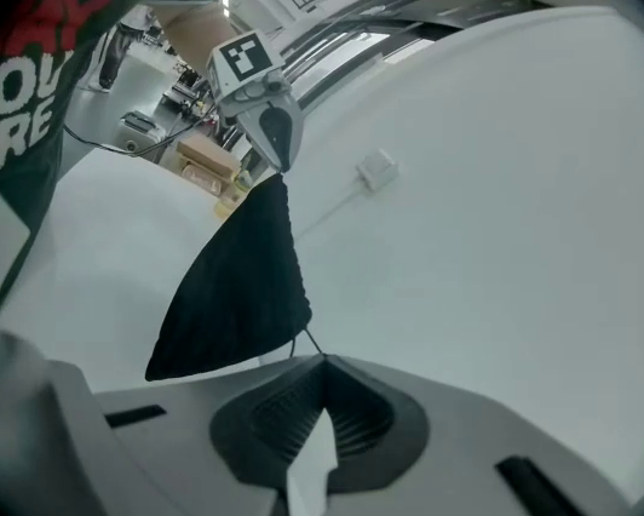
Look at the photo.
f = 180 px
1. Is point (379, 212) nearer the camera than point (354, 121), or is it the reverse?
point (379, 212)
2. How do point (361, 299) and point (433, 321) compare, which is closer to the camera?
point (433, 321)
3. Could you check which is nearer to the camera, point (426, 301) or point (327, 145)?
point (426, 301)
